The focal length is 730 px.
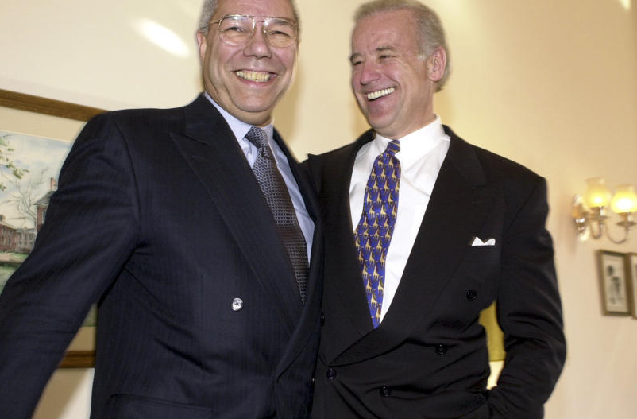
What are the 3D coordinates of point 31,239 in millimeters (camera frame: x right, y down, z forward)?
(-989, 104, 2488)

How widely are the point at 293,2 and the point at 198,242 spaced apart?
93 cm

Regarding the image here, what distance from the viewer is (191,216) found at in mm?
1549

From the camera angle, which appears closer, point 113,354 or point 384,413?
point 113,354

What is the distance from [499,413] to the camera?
2.04 metres

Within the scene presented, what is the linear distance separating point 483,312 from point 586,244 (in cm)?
172

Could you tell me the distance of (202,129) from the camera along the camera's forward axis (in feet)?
5.69

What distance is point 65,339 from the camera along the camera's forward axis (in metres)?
1.31

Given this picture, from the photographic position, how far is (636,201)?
5.40 metres

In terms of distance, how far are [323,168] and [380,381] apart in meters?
0.81

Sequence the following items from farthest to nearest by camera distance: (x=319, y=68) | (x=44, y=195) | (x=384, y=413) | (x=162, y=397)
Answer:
(x=319, y=68) > (x=44, y=195) > (x=384, y=413) > (x=162, y=397)

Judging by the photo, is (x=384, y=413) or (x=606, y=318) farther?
(x=606, y=318)

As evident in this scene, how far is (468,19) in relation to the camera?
472 centimetres

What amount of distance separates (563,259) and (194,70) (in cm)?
304

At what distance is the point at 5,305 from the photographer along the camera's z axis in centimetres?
129

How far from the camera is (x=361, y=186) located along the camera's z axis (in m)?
2.38

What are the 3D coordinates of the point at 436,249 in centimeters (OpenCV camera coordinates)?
(34, 11, 211)

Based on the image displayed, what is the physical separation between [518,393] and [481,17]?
330 cm

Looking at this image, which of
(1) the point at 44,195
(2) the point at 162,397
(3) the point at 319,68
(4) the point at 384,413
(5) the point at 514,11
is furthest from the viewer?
(5) the point at 514,11

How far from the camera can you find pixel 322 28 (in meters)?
3.70

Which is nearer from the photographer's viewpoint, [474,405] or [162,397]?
[162,397]

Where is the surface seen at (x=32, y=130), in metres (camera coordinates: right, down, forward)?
(-1.01, -0.28, 2.55)

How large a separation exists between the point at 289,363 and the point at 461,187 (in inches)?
36.6
